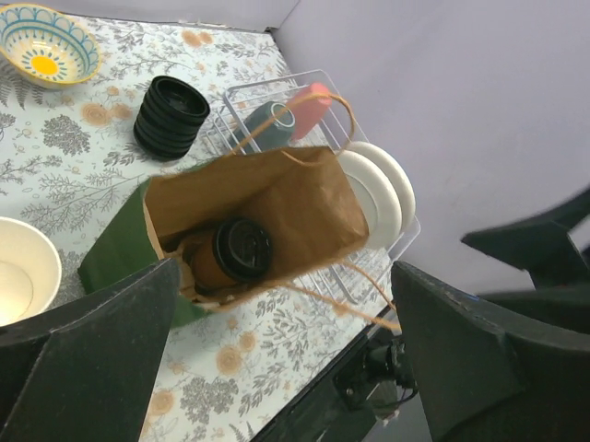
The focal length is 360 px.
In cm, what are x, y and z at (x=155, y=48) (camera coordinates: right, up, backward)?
(-24.1, 32.0, -65.1)

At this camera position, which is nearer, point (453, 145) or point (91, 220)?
point (91, 220)

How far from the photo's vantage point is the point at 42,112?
1.595 feet

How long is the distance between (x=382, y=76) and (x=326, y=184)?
511mm

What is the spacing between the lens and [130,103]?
57.7 cm

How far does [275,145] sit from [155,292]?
50.9cm

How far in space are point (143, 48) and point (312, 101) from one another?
0.32 m

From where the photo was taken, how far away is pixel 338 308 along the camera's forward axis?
2.290ft

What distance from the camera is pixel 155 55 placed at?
0.64 meters

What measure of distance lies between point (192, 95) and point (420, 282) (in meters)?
0.53

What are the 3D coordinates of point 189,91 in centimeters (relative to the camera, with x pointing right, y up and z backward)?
(-15.1, 20.5, -55.4)

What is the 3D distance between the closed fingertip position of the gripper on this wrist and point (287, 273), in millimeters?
308

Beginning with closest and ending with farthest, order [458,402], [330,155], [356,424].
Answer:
[458,402], [330,155], [356,424]

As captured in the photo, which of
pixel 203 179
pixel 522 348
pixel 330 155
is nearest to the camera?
pixel 522 348

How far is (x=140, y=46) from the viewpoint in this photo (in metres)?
0.63

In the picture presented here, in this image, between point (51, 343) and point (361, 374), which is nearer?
point (51, 343)

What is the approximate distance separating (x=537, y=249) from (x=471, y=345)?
328mm

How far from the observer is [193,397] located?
474mm

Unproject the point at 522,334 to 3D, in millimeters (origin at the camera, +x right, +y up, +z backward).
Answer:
(47, -22, -72)

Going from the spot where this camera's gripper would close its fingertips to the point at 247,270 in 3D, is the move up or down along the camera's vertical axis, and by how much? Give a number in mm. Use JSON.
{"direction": "down", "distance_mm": 38}

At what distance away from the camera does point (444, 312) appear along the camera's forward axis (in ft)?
0.32

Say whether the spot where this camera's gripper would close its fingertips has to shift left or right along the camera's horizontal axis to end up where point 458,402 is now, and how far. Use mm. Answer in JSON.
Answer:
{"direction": "right", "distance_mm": 45}

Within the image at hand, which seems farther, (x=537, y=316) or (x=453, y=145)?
(x=453, y=145)

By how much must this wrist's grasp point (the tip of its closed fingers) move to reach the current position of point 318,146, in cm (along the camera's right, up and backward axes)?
(3.4, 10.1, -23.6)

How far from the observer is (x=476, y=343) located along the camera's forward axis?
0.269 feet

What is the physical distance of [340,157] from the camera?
2.057ft

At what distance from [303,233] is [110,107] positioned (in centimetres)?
36.6
